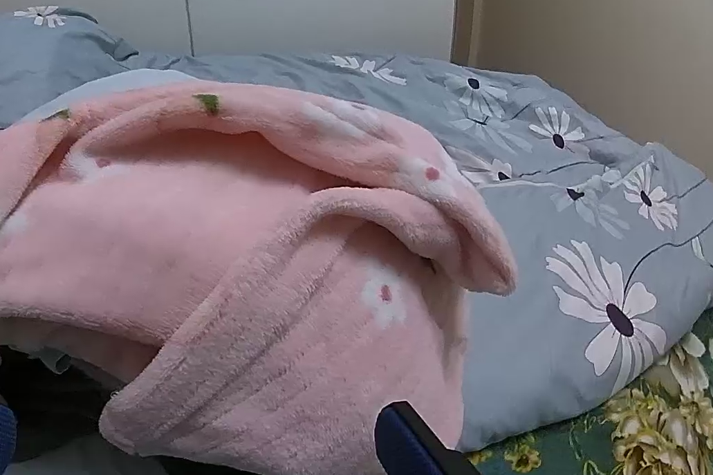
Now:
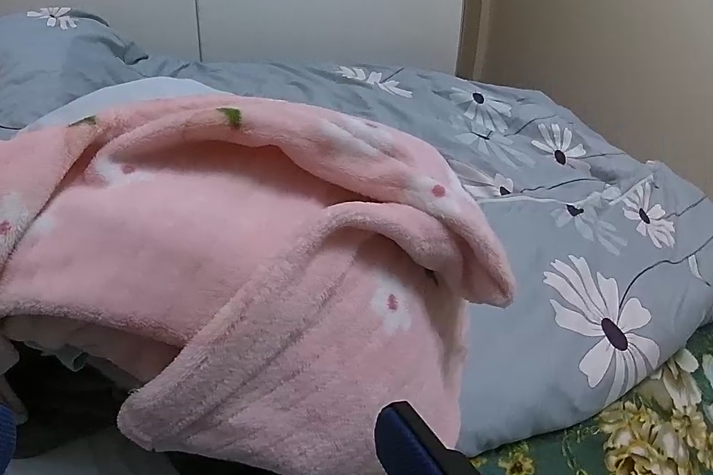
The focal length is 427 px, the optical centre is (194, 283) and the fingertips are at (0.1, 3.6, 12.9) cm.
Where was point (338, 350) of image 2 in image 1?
[325, 346]
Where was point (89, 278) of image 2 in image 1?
[61, 278]
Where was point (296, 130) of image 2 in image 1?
[276, 114]
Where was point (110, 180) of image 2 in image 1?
[85, 175]
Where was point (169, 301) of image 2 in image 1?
[143, 299]
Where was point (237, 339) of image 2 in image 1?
[216, 337]
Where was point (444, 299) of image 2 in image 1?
[442, 288]
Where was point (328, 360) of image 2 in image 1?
[314, 357]
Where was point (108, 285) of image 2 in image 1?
[81, 284]
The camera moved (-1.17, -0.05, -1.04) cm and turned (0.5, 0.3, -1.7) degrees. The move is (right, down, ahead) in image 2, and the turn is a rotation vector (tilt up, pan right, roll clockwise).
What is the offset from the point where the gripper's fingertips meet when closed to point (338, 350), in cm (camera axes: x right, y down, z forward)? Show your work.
Match in image 1: (325, 346)
Lens distortion: too large to triangulate
Depth by eye ≈ 19.5 cm
Right of the camera ≈ 6.9 cm
Down from the camera ≈ 3.2 cm
From the fingertips = (right, down, depth) − fingertips = (6.9, 3.2, 19.5) − (0.1, 3.6, 12.9) = (6.8, -0.4, 6.6) cm
Would the fingertips close on that exact spot? no
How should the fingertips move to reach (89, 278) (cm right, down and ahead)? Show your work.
Match in image 1: (61, 278)
Lens distortion: small
Without the rotation = (61, 278) rotated by (-0.5, -0.3, 1.7) degrees = (59, 278)
Disparity in x = 59 − 89 = -30 px
Pixels from centre = 59 − 194 = -135 px
Depth = (focal length × move right − pixels from centre × move ahead) ÷ disparity = (427 × (-1.17) − (-135) × (-1.04)) ÷ (-30) = (-499.59 − 140.4) ÷ (-30) = -639.99 ÷ (-30) = 21.3 cm
Right of the camera = (x − centre x) × depth ÷ focal length = (89 − 194) × 21.3 ÷ 427 = -5.2 cm
Down from the camera = (y − centre y) × depth ÷ focal length = (278 − 283) × 21.3 ÷ 427 = -0.2 cm
From the fingertips = (right, down, depth) − fingertips = (-5.2, -0.2, 21.3) − (0.1, 3.6, 12.9) = (-5.3, -3.8, 8.4) cm
Would the fingertips close on that exact spot? no
